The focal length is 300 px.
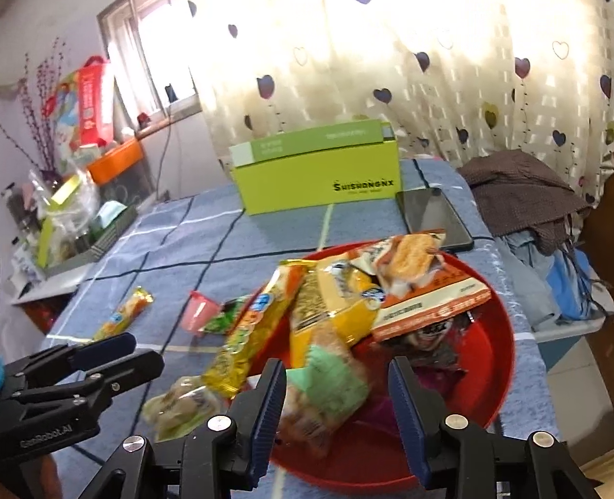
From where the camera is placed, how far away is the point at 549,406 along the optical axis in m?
0.144

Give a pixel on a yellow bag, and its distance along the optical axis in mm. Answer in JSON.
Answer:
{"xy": [332, 302], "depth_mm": 223}

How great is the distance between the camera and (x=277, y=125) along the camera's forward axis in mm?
712

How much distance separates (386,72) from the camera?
59.2 centimetres

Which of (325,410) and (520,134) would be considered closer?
(325,410)

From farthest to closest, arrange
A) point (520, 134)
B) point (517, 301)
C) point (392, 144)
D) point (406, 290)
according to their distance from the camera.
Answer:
point (520, 134) > point (392, 144) > point (517, 301) > point (406, 290)

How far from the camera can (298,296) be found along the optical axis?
9.51 inches

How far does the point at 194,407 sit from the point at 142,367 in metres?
0.097

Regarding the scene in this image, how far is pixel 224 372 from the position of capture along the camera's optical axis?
0.583ft

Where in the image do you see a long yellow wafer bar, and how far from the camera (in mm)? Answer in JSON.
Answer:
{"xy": [249, 336], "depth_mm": 194}

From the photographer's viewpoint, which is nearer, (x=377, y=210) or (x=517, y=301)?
(x=517, y=301)

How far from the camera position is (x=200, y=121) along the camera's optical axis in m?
0.794

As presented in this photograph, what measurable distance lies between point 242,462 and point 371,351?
15.3cm

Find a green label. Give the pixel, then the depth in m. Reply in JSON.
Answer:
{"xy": [332, 389], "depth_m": 0.162}

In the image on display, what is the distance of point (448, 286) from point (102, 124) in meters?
0.991

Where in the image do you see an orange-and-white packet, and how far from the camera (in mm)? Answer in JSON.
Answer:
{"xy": [429, 297], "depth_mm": 184}

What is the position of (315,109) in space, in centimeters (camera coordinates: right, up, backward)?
(1.4, 34.4, -67.3)

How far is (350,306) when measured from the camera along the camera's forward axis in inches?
8.61

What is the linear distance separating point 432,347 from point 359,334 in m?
0.057

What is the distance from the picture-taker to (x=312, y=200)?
477mm

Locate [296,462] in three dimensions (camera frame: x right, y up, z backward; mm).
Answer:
(-10, -135, -156)
